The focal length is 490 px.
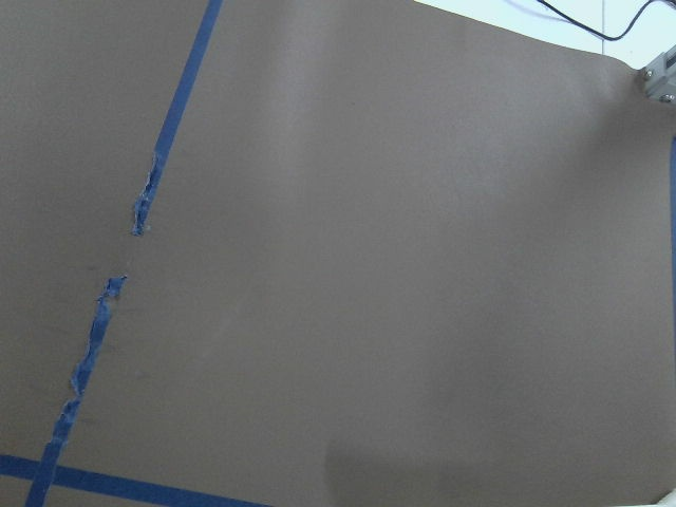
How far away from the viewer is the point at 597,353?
34.8cm

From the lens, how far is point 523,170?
0.383 m

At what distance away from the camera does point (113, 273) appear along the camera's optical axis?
304 millimetres

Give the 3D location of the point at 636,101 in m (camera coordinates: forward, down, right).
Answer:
(0.426, -0.135, 0.259)

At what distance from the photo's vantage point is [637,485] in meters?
0.325

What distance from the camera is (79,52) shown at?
343mm

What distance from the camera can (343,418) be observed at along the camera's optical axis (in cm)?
30.3

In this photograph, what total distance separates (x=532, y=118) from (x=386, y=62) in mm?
128

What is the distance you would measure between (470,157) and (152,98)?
0.236 metres

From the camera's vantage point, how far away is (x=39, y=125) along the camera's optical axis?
32.3 centimetres

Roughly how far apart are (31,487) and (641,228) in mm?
449

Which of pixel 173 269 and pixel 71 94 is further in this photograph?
pixel 71 94

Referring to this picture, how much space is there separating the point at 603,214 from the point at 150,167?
1.113 ft

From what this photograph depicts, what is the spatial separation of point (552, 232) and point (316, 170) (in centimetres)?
18.4

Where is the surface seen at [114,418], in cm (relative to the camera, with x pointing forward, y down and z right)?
(28.1, 9.3, -12.8)

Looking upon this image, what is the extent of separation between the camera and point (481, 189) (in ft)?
1.217

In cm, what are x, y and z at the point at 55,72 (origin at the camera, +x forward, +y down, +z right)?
(33.6, -12.6, -19.4)

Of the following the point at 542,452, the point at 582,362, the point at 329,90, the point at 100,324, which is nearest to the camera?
the point at 100,324

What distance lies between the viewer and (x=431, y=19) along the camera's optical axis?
41.0 centimetres

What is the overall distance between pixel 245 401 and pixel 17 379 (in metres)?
0.129

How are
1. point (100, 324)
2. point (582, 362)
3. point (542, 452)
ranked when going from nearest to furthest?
point (100, 324) → point (542, 452) → point (582, 362)

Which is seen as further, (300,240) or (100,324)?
(300,240)
